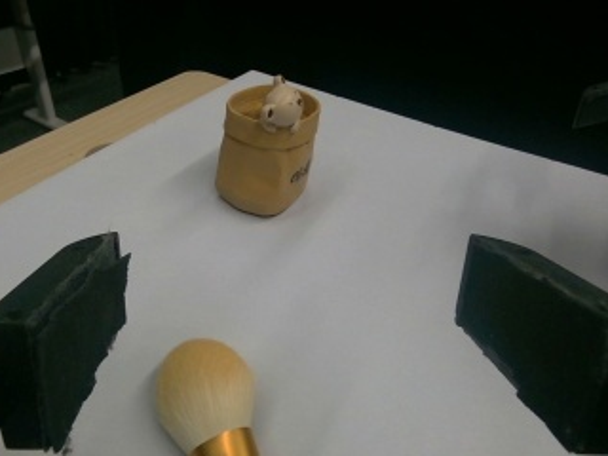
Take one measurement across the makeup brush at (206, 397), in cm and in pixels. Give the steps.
Real size ≈ 4.5 cm
Edge pixels: (156, 397), (253, 397)
Size in the image = 253 - 156 = 97 px
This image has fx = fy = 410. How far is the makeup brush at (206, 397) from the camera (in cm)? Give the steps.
Depth = focal length * real size / size in the image = 410 * 4.5 / 97 = 19.0 cm
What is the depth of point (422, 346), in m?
0.250
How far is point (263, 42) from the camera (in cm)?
111.4
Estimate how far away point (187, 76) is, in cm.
58.3
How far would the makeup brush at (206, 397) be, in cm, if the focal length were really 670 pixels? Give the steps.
Depth = focal length * real size / size in the image = 670 * 4.5 / 97 = 31.1 cm
